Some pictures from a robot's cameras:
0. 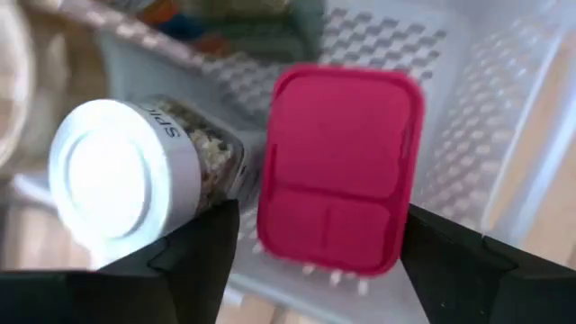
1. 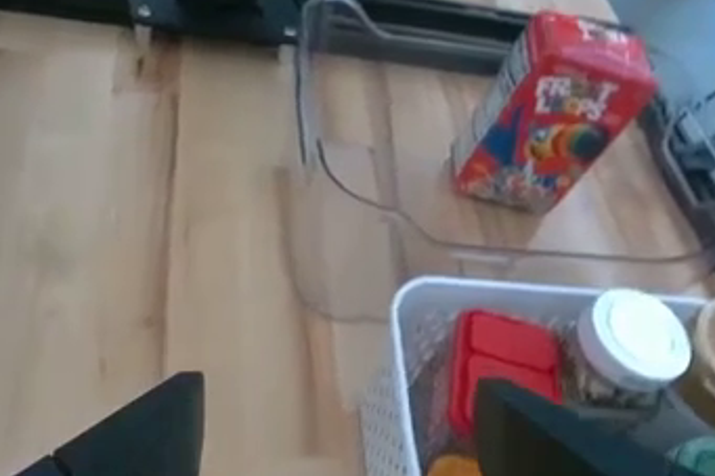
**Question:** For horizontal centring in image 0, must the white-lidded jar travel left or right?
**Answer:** Right

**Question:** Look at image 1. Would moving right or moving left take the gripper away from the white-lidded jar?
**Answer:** Left

